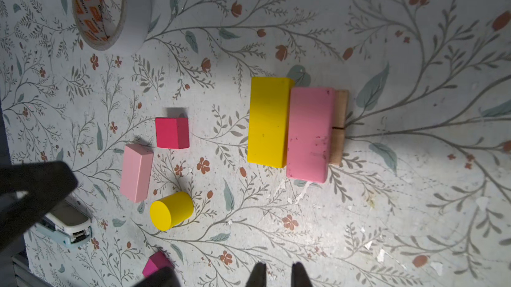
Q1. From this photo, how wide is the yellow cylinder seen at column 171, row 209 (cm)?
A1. approx. 2.9 centimetres

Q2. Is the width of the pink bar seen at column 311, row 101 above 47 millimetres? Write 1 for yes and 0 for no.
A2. 0

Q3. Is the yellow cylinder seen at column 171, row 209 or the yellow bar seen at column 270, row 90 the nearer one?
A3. the yellow bar

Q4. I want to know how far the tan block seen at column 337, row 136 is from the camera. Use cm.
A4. approx. 14.9 centimetres

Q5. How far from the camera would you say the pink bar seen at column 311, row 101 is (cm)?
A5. approx. 13.8 centimetres

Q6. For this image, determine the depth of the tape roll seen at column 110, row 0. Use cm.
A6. approx. 23.4 centimetres

